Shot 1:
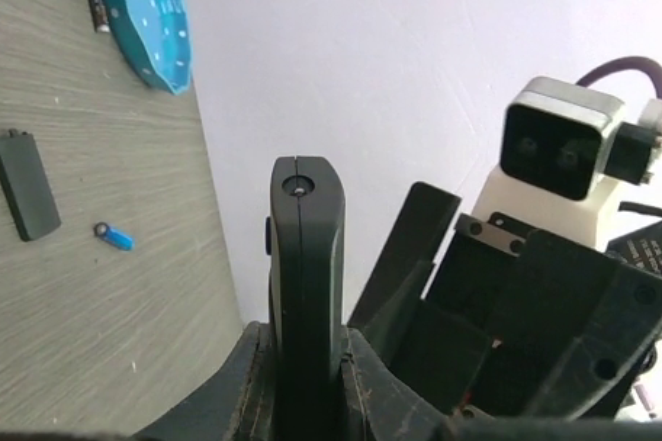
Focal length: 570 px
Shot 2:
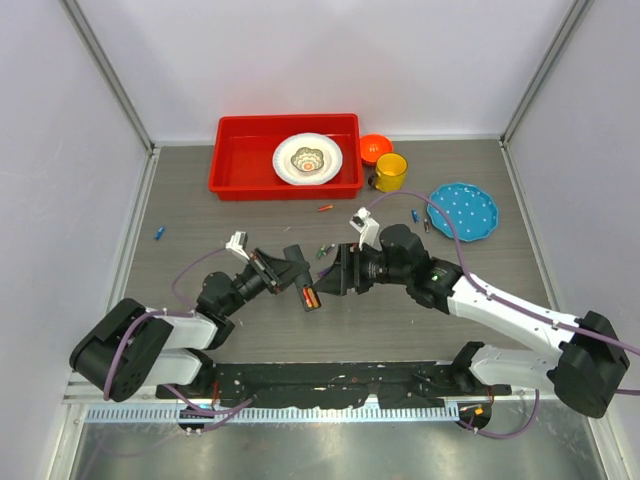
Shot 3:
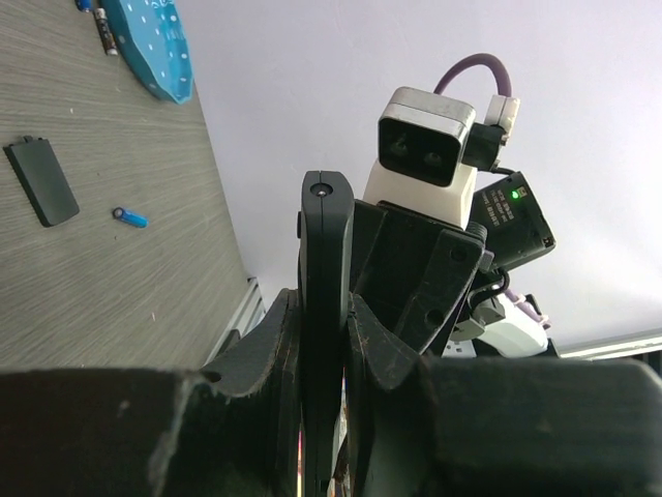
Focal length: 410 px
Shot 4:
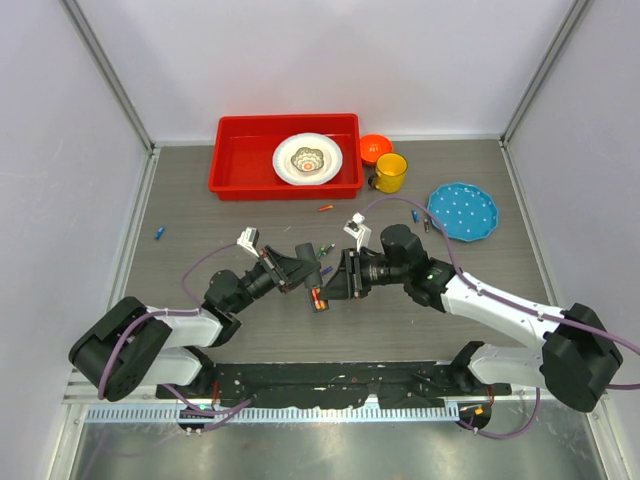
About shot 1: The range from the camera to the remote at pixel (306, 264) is 9.6cm.
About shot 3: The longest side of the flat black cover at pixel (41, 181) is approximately 5.8cm.
